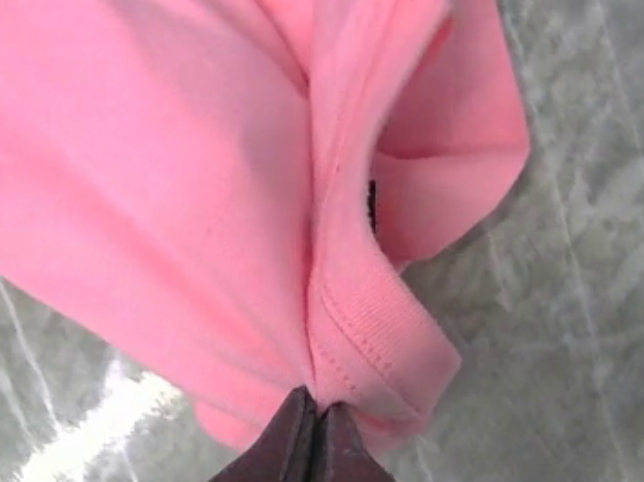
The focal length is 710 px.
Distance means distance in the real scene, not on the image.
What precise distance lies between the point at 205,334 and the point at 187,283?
16 millimetres

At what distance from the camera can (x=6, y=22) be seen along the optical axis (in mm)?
249

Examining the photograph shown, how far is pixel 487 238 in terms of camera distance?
0.268m

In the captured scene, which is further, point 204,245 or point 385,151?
point 385,151

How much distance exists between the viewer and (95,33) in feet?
0.786

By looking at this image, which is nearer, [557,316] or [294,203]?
[294,203]

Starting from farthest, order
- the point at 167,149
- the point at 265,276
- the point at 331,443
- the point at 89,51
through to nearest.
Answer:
the point at 89,51, the point at 167,149, the point at 265,276, the point at 331,443

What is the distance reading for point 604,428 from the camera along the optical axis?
25.5cm

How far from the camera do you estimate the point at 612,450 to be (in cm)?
25.4

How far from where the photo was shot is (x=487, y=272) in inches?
10.48

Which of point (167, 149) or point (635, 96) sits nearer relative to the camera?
point (167, 149)

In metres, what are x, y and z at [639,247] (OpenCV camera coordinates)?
(0.121, 0.002, 0.266)

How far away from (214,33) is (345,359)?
0.142 meters

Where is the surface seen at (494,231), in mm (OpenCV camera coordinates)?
(65, -3, 269)

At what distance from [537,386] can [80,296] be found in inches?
6.48

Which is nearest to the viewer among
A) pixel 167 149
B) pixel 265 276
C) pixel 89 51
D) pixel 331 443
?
pixel 331 443

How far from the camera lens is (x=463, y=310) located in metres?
0.264

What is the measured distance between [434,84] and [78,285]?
0.458 ft

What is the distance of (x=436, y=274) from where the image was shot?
0.875 ft

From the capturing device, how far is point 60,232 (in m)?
0.228

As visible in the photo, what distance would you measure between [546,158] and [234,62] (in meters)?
0.122

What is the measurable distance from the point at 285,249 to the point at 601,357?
0.454 ft

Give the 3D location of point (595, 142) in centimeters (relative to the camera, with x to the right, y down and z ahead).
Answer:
(10.5, -3.7, 27.3)
